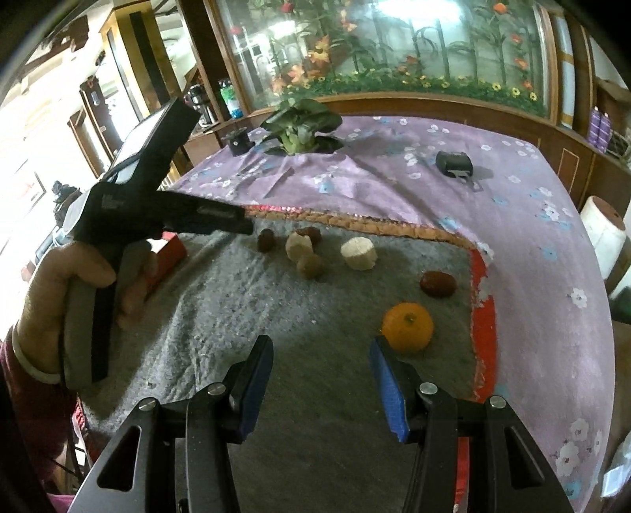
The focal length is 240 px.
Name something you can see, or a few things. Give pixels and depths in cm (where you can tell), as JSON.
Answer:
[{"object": "small black pot", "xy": [239, 142], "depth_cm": 52.3}, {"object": "purple flowered cloth", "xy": [394, 166], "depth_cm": 32.8}, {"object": "white roll", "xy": [603, 227]}, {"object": "red date", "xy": [437, 283], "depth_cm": 16.5}, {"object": "leafy green plant", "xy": [300, 126], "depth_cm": 35.5}, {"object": "brown round fruit", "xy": [310, 266], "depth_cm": 20.2}]

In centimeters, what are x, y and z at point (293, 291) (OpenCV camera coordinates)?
(-2.1, 0.9, 20.9)

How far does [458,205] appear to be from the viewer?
9.55 inches

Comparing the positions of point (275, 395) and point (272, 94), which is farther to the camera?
point (272, 94)

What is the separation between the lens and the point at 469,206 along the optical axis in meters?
0.24

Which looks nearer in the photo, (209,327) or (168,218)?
(168,218)

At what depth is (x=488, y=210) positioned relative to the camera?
8.91 inches

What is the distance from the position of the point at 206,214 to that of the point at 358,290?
128 millimetres

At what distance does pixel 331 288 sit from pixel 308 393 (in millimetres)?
87

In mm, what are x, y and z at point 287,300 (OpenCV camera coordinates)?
(-25, 17, 204)

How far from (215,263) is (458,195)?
30.4 cm

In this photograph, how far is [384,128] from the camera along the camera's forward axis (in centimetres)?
45.6

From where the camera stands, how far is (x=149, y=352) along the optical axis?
0.641 feet

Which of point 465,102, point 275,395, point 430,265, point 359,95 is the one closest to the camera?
point 275,395

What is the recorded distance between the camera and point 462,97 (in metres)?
0.76

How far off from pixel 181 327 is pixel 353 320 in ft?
0.53

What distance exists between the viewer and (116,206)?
0.09 metres

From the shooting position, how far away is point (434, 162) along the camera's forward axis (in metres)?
0.32
